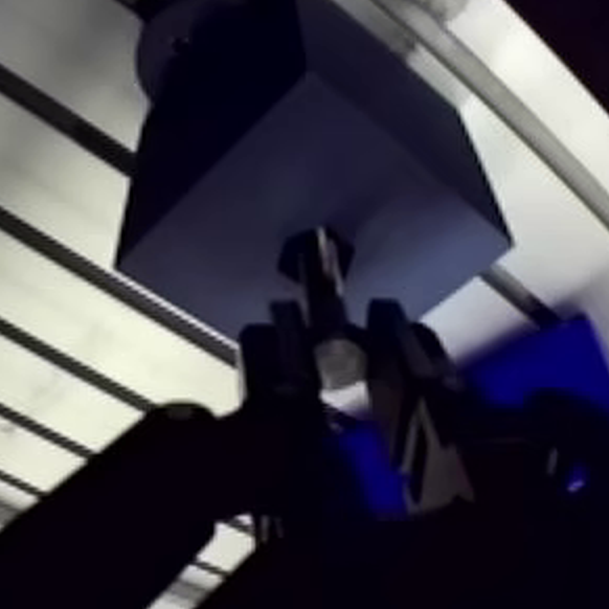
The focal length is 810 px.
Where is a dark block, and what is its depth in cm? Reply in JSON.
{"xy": [302, 139], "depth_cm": 17.9}
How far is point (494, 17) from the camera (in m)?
0.227
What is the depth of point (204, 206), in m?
0.192
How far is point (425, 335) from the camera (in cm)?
16.0
